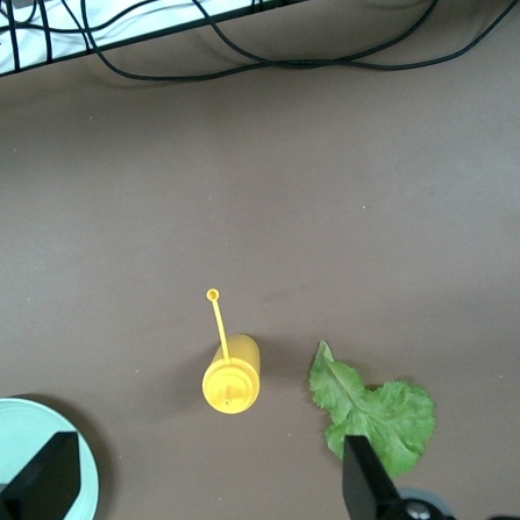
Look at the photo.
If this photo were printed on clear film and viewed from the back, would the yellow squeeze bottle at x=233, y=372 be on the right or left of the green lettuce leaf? right
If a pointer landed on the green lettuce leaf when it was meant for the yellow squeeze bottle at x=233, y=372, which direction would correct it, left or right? left
